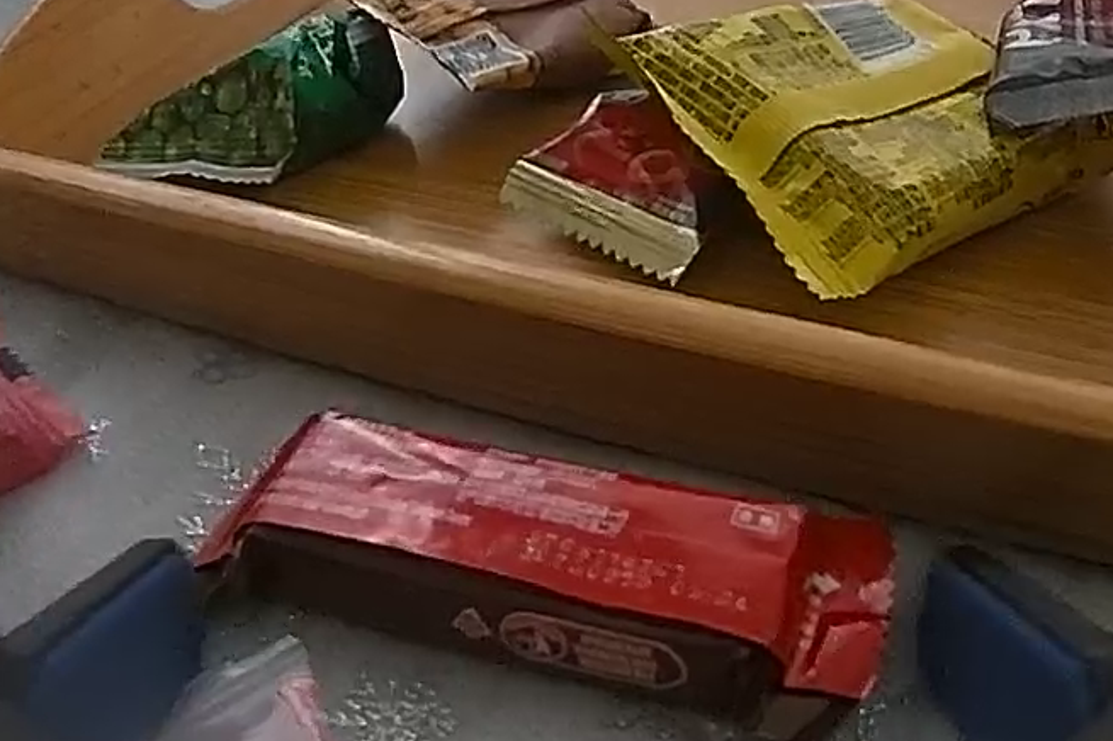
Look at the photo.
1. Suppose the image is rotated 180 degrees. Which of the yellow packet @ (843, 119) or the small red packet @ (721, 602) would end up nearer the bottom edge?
the yellow packet
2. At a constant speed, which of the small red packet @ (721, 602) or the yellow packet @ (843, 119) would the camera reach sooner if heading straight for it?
the small red packet
